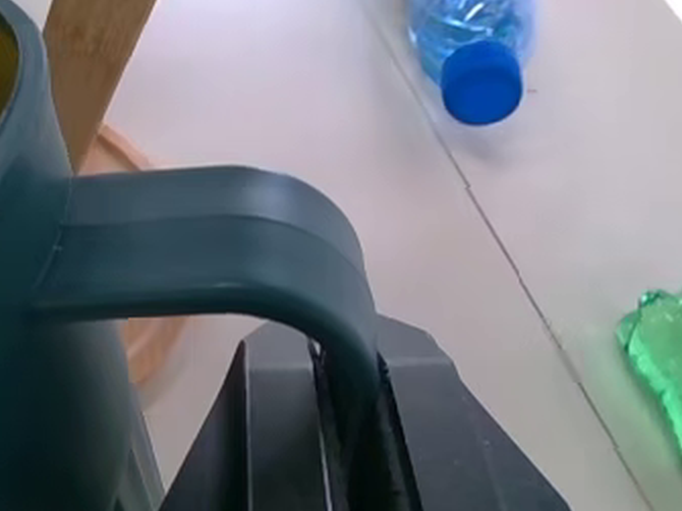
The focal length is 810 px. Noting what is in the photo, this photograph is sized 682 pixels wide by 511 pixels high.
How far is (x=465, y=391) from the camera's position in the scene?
77 mm

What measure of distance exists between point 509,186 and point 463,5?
0.097 meters

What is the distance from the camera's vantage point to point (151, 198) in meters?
0.074

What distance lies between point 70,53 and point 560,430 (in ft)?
0.880

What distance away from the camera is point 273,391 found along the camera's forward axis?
76 millimetres

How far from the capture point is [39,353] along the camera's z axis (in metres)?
0.068

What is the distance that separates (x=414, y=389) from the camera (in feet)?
0.248

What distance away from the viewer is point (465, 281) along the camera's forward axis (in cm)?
38.6

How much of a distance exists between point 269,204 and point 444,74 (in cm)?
35.6

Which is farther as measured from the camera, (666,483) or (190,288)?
(666,483)

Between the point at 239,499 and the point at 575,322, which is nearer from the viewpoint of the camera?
the point at 239,499

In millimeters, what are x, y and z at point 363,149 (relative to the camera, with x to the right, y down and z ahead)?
(10, -52, 407)

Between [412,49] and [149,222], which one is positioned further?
[412,49]

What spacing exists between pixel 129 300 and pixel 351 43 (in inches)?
16.01

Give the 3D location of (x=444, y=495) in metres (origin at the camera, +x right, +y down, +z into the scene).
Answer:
(0.008, 0.019, 0.065)

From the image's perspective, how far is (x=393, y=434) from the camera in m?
0.072

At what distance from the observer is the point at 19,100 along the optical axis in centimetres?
6.7

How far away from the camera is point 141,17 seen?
0.182m

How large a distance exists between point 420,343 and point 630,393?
0.340 meters

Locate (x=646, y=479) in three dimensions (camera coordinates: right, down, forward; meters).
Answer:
(0.133, 0.099, 0.368)
